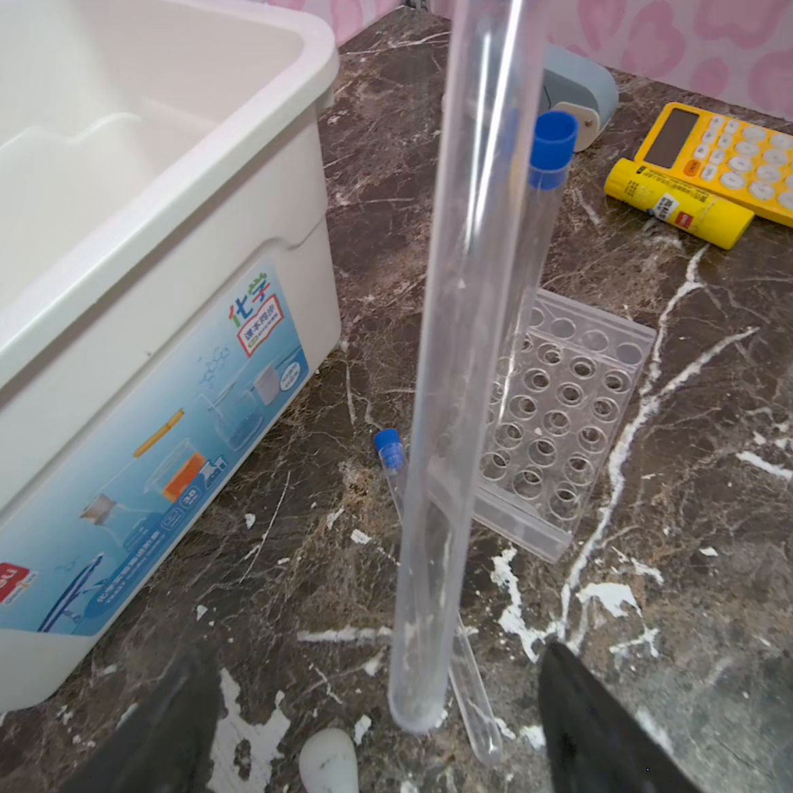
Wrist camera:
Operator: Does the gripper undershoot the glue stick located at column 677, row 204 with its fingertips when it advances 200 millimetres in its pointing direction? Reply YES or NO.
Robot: YES
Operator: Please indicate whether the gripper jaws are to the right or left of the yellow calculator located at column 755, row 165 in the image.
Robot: left
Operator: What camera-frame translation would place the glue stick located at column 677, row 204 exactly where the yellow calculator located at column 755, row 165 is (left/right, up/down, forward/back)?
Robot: right 70 millimetres, then up 34 millimetres, then forward 17 millimetres
